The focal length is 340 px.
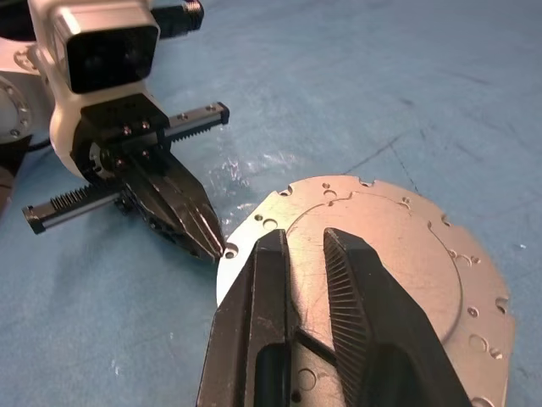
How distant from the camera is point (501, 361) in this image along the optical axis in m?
0.09

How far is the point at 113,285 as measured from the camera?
0.18 metres

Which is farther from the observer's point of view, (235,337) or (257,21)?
(257,21)

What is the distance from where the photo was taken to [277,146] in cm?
25.1

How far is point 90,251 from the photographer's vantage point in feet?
0.66

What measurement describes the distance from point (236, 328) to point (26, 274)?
0.620ft

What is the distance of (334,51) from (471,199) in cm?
23.6

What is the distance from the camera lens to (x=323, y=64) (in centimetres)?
34.2

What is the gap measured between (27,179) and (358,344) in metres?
0.29

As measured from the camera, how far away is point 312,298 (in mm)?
95

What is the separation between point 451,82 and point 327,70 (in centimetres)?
11.2

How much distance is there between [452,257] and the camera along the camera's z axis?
109mm

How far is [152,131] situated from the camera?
0.556ft

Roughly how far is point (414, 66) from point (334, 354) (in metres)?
0.31

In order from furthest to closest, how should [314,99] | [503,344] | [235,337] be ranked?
[314,99] → [503,344] → [235,337]

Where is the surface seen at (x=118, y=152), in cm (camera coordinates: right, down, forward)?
(-7.5, -2.7, 16.6)

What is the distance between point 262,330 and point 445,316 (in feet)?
0.20

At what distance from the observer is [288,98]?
299 mm

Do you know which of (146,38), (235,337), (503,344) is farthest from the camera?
(146,38)

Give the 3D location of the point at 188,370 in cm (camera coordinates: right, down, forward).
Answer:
(-3.5, 7.3, 14.8)

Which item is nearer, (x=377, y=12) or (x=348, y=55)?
(x=348, y=55)

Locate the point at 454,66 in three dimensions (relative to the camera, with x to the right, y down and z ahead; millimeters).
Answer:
(174, -130, 308)

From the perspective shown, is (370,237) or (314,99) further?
(314,99)
